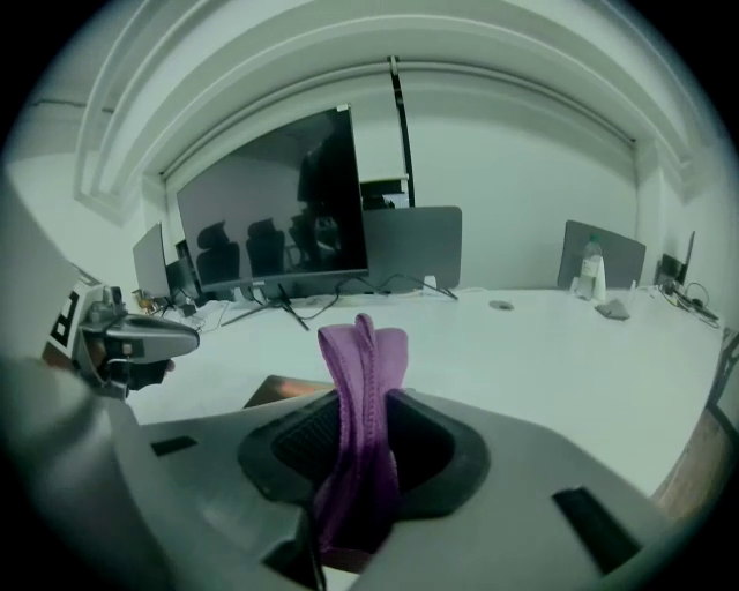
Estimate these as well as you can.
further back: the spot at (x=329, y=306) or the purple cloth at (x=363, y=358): The spot at (x=329, y=306)
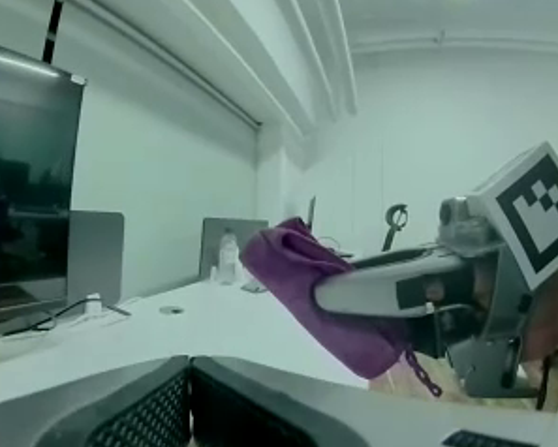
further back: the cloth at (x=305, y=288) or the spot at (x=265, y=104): The spot at (x=265, y=104)
